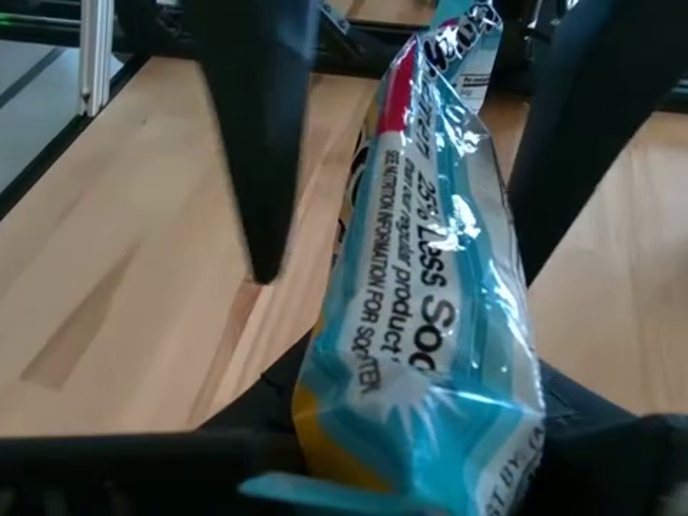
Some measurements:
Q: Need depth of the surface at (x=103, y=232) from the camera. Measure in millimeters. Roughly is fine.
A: 356 millimeters
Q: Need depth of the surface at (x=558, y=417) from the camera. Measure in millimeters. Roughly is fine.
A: 62 millimeters
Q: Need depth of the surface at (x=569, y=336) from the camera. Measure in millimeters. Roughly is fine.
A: 284 millimeters
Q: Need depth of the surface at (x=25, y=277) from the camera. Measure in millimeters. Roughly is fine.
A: 334 millimeters
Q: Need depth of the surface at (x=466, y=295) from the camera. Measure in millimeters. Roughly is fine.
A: 59 millimeters
